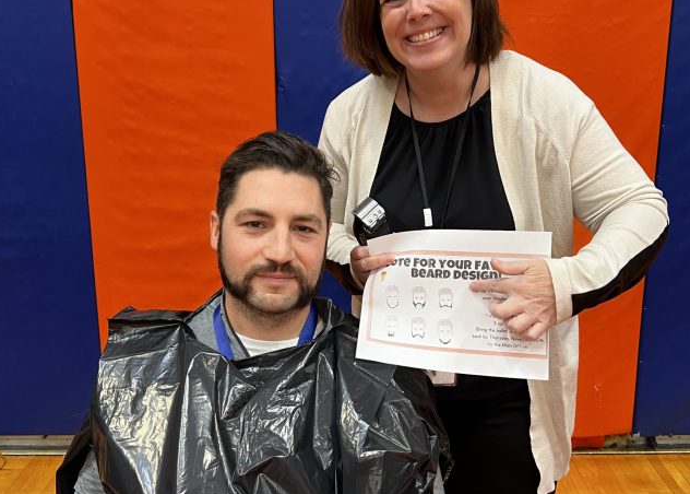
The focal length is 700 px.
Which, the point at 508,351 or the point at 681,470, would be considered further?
the point at 681,470

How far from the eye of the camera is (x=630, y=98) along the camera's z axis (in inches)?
93.6

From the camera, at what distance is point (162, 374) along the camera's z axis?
126cm

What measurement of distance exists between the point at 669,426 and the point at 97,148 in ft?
7.97

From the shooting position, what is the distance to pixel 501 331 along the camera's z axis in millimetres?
1260

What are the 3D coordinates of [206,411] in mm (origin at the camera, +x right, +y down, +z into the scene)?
(-242, 288, 1220)

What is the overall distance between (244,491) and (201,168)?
5.11 feet

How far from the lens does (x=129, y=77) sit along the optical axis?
2.42 m

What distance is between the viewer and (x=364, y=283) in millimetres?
1429

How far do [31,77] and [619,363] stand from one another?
2391mm

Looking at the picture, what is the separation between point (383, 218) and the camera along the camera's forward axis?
1345 mm

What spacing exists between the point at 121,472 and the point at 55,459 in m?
1.87

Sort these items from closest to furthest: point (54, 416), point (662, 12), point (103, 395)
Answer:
point (103, 395)
point (662, 12)
point (54, 416)

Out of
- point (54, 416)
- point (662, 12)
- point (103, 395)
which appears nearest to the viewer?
point (103, 395)

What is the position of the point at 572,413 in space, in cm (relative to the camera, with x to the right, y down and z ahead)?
(49, 36, 148)

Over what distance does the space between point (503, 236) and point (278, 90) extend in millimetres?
1400

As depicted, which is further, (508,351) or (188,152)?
(188,152)

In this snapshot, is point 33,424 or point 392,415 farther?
point 33,424

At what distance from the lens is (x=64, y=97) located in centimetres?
248

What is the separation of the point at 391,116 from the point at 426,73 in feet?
0.42

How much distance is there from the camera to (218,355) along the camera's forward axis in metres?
1.28

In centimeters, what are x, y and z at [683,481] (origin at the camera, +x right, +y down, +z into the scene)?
(127, 88, 257)

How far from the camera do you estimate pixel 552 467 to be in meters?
1.44
